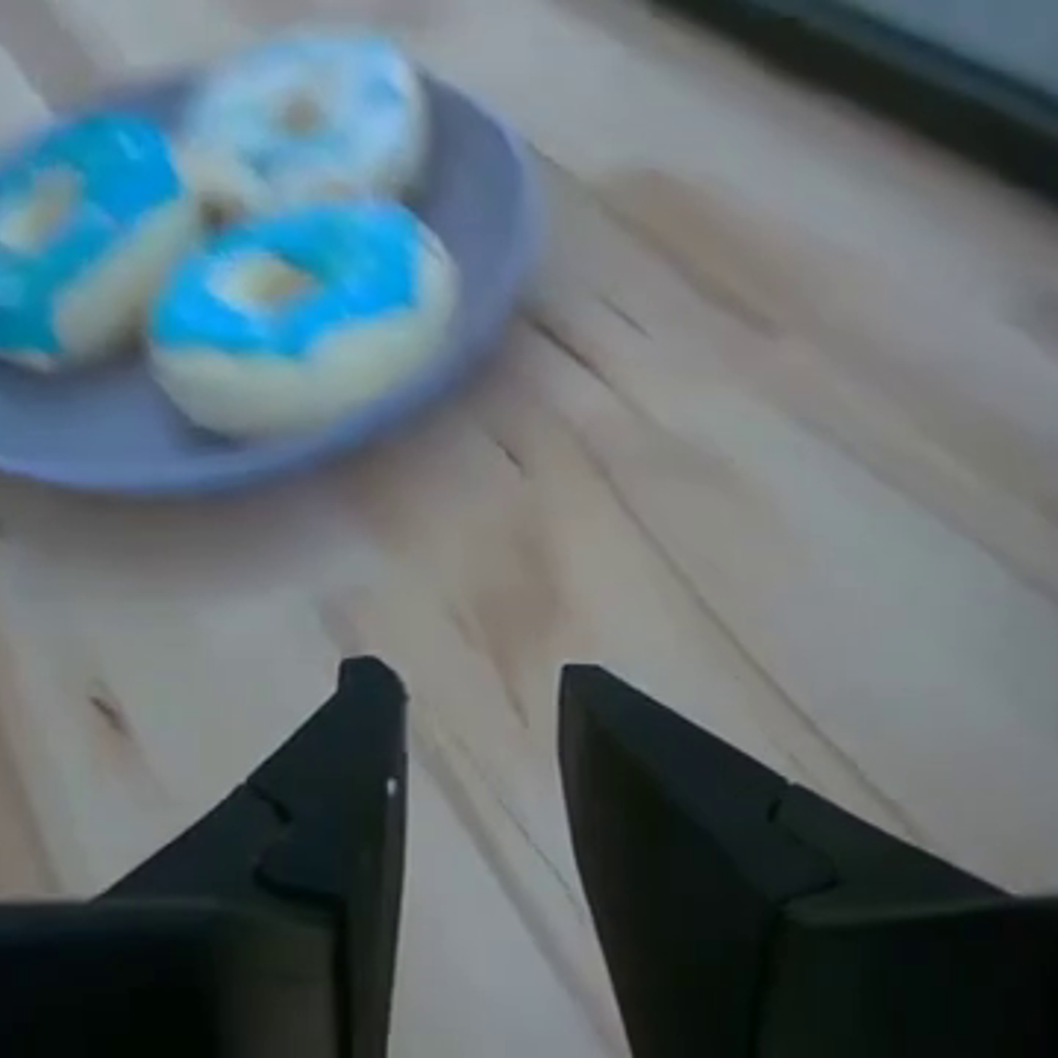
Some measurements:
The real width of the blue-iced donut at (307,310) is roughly 0.077 m.
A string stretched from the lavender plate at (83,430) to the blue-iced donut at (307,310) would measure 0.078 m.
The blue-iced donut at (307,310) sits 0.228 m from the camera.
